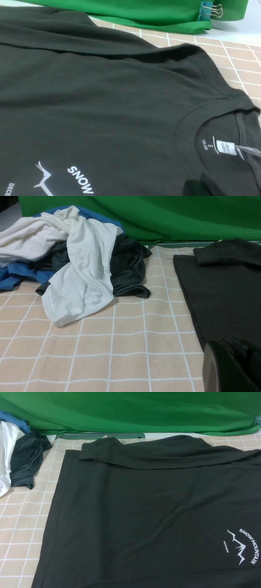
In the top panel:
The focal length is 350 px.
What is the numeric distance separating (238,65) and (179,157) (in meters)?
0.26

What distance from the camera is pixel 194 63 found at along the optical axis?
1.720 ft

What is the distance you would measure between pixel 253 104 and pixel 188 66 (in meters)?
0.11

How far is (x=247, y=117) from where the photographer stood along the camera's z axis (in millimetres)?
431

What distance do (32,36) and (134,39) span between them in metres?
0.15

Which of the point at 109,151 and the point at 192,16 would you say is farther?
the point at 192,16

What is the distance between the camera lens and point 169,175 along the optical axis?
0.33 meters

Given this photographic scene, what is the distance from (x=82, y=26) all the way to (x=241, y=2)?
0.29m

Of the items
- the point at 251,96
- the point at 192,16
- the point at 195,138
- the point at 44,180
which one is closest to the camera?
the point at 44,180

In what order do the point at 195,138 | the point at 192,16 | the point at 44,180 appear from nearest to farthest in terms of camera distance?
the point at 44,180
the point at 195,138
the point at 192,16

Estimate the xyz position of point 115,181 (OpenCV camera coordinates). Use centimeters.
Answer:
(-1.4, 7.5, 31.2)

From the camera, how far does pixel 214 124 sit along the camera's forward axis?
0.41 m

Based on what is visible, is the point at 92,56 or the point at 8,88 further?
the point at 92,56

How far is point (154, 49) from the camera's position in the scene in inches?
20.74

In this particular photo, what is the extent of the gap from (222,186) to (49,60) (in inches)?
10.96

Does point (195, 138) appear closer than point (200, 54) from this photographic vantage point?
Yes

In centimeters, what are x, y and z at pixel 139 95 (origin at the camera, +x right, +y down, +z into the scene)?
(1.2, -0.3, 44.0)

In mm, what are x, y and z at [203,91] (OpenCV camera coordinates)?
(94, -9, 469)

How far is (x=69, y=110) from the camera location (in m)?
0.39

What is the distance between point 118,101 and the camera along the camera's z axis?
0.42 m

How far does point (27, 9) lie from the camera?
58.9 centimetres

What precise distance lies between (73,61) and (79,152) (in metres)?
0.18

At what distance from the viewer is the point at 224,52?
1.947 feet
